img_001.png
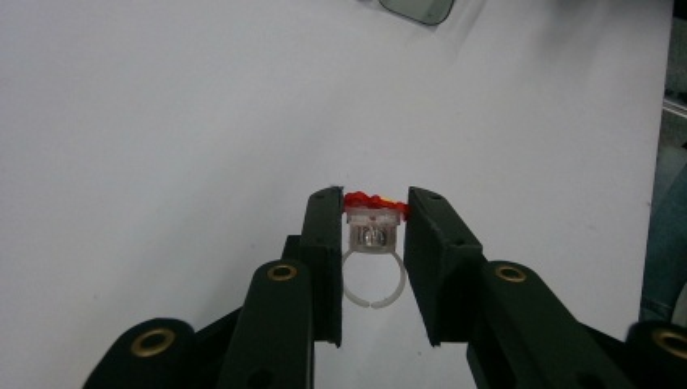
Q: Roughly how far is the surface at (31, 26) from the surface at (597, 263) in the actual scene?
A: I'd say 410 mm.
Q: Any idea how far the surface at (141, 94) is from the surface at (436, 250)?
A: Close to 234 mm.
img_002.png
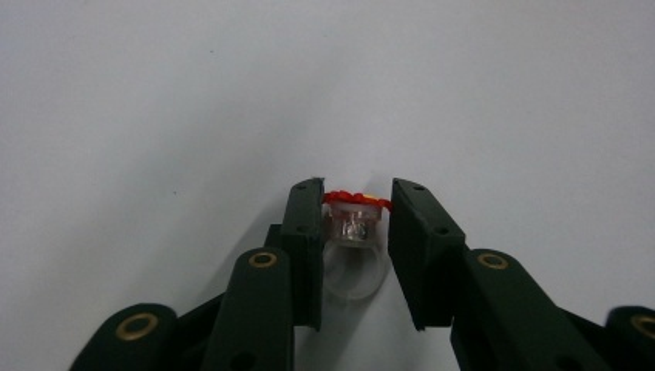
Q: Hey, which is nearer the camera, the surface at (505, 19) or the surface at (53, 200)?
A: That's the surface at (53, 200).
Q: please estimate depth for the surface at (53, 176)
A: Roughly 121 mm.
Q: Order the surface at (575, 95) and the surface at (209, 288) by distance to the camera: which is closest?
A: Looks like the surface at (209, 288).
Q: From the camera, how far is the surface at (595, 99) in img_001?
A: Its depth is about 257 mm.
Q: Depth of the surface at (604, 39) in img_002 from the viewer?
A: Its depth is about 157 mm.
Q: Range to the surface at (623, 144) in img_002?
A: I'd estimate 141 mm.
